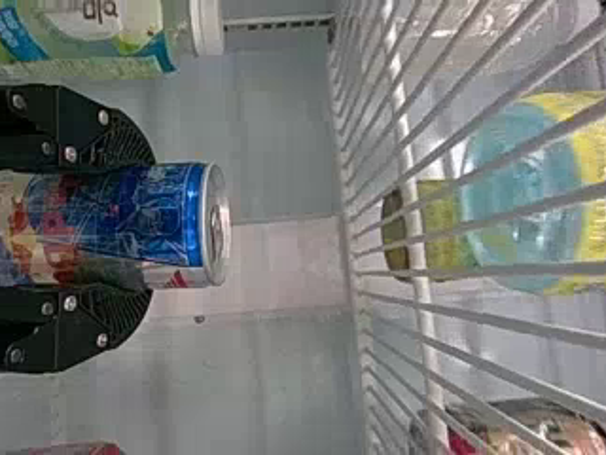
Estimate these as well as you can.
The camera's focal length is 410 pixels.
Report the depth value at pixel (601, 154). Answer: In this image, the depth of pixel (601, 154) is roughly 11.0cm.
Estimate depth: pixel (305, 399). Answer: Relative to the camera, pixel (305, 399) sits at a depth of 39.3cm.
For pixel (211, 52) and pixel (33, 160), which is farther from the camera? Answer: Given pixel (211, 52) and pixel (33, 160), the farther one from the lens is pixel (211, 52).
